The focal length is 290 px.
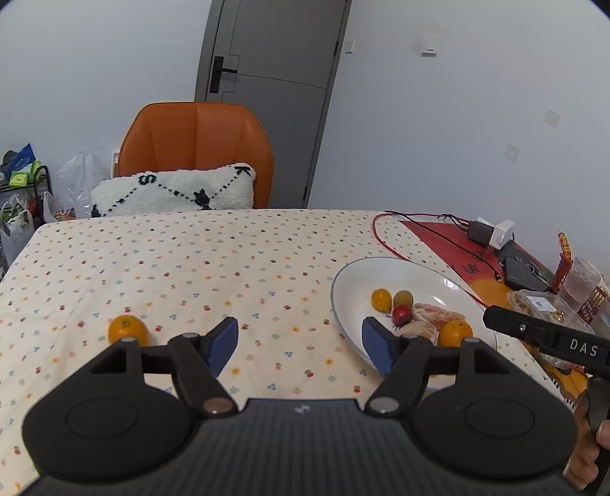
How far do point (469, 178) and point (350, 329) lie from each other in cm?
91.9

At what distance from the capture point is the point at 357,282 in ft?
1.097

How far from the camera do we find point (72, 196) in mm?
1199

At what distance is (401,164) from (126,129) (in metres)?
1.576

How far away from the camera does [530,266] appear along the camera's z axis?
537 millimetres

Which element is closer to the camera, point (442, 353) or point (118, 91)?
point (442, 353)

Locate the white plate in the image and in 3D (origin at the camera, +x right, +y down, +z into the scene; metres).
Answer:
[351,282], at (0.058, 0.032, 0.327)

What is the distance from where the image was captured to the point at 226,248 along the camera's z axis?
1.275ft

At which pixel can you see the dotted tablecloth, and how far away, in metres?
[190, 260], 0.351 metres

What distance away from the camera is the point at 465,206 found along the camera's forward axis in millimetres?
930

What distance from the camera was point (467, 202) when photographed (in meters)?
0.919

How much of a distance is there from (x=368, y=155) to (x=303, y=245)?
3.910 feet

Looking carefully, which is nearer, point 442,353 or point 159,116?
point 442,353

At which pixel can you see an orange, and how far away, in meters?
[127, 330], 0.201 meters

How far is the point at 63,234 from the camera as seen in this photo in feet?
1.089

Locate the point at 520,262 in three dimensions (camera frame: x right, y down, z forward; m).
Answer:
(0.544, 0.018, 0.550)

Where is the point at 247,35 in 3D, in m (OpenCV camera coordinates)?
(-0.328, -1.319, 1.306)

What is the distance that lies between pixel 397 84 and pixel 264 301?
1.334m

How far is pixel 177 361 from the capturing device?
78 millimetres

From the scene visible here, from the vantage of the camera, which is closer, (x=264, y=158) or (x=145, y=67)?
(x=264, y=158)
